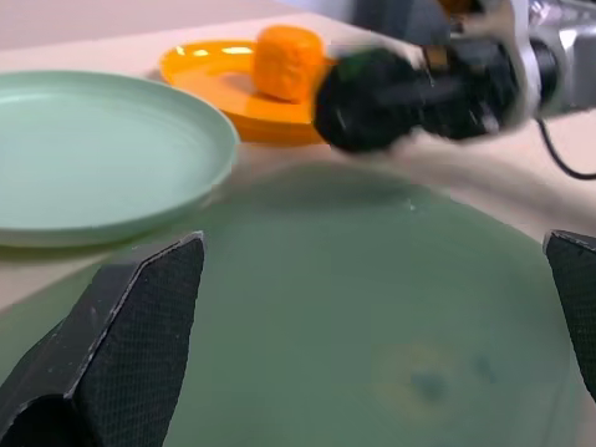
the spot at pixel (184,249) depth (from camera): 9.2 cm.
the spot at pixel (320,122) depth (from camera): 28.0 cm.
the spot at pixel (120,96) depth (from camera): 37.1 cm.
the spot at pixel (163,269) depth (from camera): 8.4 cm.
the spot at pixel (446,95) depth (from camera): 26.6 cm.
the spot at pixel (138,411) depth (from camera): 7.2 cm.
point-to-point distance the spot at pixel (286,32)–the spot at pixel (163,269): 38.7 cm.
